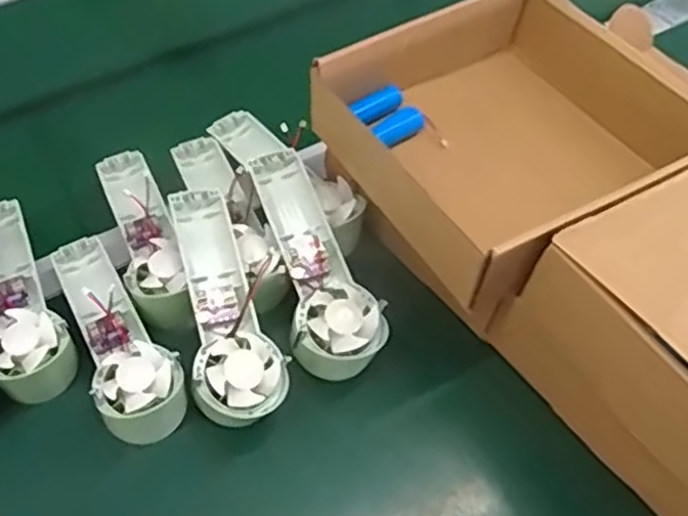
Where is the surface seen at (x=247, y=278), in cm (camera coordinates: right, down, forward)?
(-7.1, 1.5, 49.9)

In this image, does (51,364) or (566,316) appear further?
(566,316)

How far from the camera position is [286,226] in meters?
0.524

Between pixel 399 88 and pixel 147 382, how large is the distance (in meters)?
0.307

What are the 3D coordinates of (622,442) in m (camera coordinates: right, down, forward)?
(0.178, 0.122, 0.512)

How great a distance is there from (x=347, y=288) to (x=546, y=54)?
28.3 cm

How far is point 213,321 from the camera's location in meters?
0.481

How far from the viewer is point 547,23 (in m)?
0.616

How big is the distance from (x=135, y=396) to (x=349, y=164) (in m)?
0.243

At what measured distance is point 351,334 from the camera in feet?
1.593

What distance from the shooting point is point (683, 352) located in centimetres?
38.9

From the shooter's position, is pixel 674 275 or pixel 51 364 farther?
pixel 51 364

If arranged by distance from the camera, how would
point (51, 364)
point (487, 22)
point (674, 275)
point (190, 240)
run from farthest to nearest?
point (487, 22) > point (190, 240) > point (51, 364) > point (674, 275)

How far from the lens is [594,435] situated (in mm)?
520

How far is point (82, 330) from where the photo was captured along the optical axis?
489 mm

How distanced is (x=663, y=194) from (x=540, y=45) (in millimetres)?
222

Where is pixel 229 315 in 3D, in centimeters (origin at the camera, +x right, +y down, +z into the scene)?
(-8.2, 4.1, 48.7)

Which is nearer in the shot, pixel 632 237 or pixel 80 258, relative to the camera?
pixel 632 237

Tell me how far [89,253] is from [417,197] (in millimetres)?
261

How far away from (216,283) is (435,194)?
182mm

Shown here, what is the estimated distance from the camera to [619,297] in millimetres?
407

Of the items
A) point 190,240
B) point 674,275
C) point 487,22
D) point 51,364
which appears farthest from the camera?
point 487,22

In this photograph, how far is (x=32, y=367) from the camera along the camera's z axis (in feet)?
1.479
